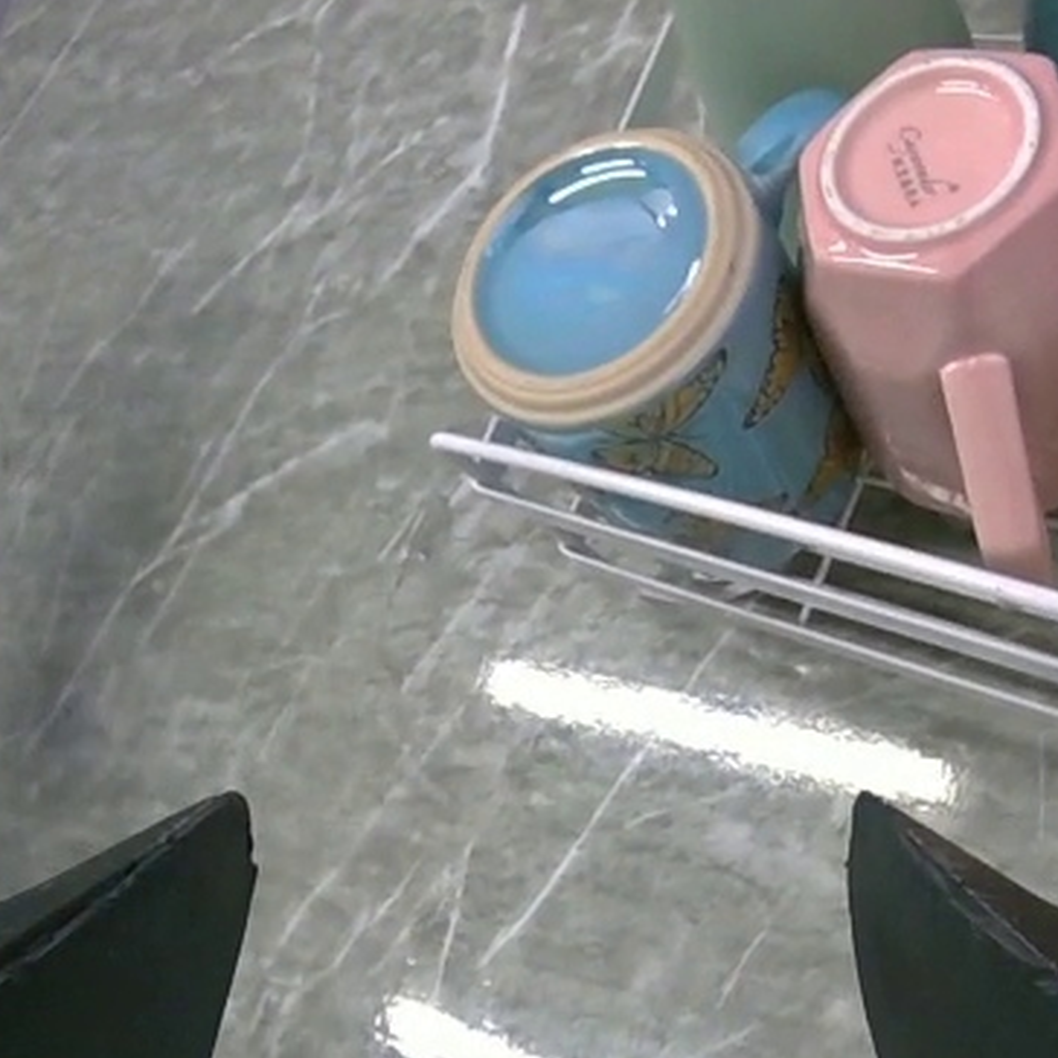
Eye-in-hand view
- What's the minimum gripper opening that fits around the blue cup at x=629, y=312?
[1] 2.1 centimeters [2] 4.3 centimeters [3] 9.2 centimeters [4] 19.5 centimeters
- 3
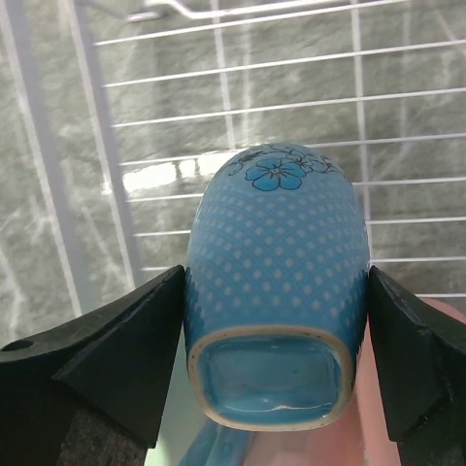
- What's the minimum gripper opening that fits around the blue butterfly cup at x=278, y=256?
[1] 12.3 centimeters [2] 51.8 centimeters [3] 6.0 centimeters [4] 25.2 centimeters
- 3
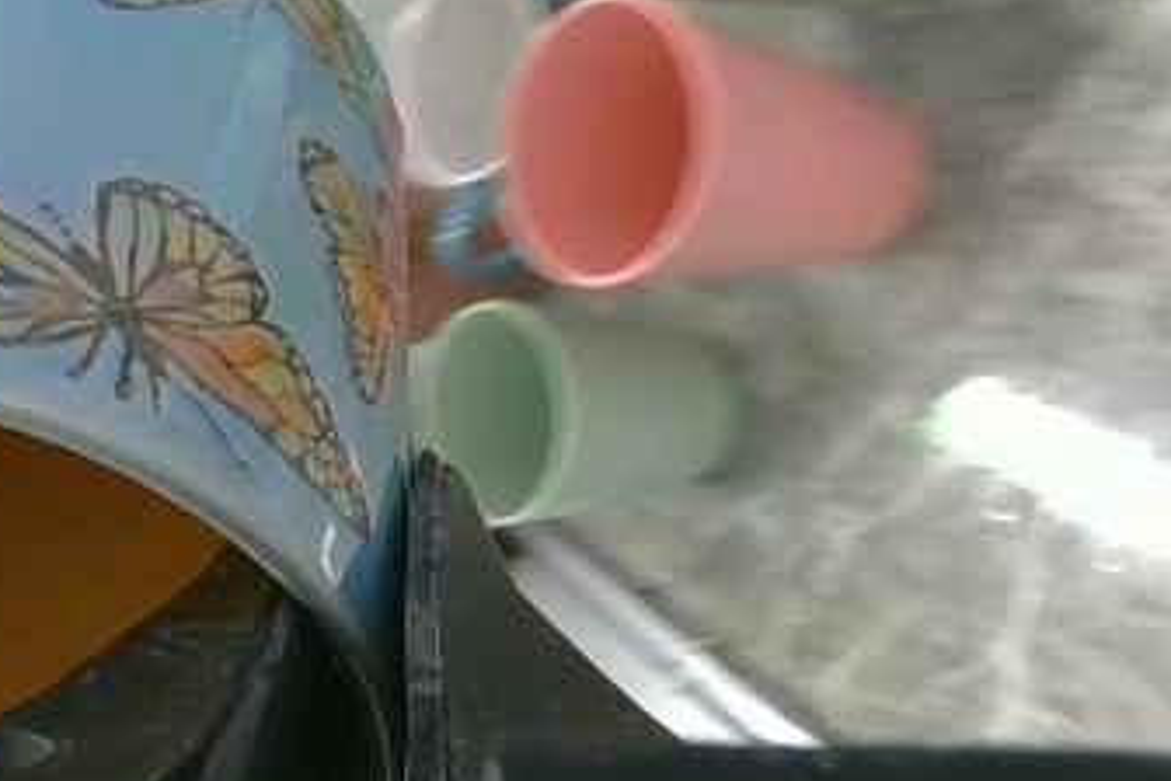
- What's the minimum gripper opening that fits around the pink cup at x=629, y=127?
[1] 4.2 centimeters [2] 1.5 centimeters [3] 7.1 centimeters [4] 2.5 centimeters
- 3
